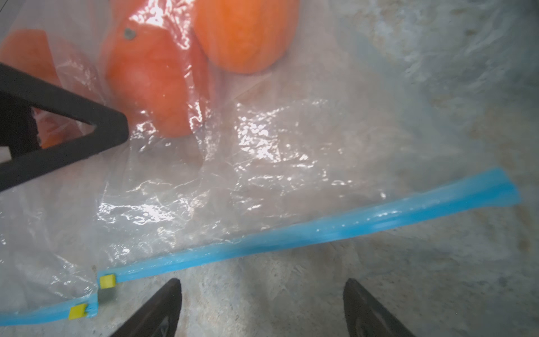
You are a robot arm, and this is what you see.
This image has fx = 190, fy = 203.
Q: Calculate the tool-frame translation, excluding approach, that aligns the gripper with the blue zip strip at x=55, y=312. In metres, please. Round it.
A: Shift 0.19 m to the left and 0.10 m down.
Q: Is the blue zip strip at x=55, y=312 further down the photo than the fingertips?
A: Yes.
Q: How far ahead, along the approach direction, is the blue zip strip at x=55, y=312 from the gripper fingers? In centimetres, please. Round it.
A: Still 4 cm.
